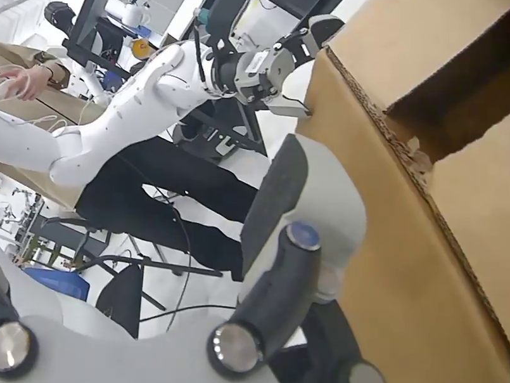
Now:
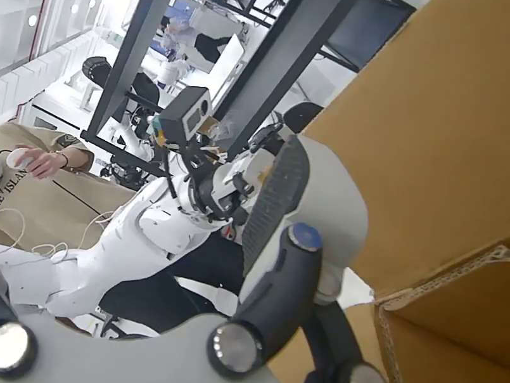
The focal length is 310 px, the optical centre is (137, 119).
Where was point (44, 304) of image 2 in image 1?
[48, 170]
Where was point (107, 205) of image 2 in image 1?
[87, 114]
